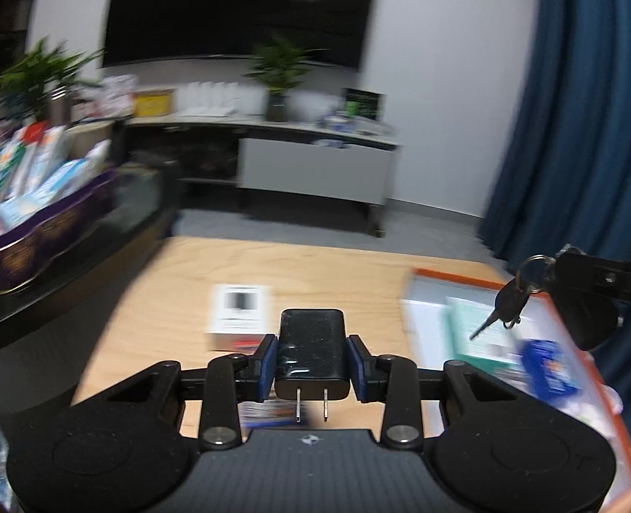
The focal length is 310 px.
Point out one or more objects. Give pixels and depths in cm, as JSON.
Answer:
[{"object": "tray", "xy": [430, 333], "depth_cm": 35.1}, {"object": "small box", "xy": [240, 315], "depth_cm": 29.7}, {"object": "table", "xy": [180, 279], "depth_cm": 37.2}]

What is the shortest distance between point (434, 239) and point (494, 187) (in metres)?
0.510

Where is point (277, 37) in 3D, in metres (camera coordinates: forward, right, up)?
(1.087, -0.161, 0.943)

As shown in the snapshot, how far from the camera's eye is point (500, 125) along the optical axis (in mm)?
1471

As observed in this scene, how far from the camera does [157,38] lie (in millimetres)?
1134

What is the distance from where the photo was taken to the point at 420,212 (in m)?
1.798

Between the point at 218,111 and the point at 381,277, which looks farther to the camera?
the point at 218,111

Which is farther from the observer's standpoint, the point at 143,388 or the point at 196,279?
the point at 196,279

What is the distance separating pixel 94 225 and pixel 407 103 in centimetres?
156.1

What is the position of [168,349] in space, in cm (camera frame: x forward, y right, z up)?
(27.3, -14.6, -9.1)

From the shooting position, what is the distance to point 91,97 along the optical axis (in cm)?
100.8

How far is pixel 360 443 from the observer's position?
55 mm

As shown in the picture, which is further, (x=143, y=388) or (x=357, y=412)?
(x=357, y=412)

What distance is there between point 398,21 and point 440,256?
1.239 m

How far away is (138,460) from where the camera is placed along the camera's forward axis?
45 millimetres

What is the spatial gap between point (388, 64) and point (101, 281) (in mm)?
1587

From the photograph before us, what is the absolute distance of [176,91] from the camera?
4.336 ft

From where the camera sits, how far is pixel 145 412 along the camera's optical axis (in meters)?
0.061
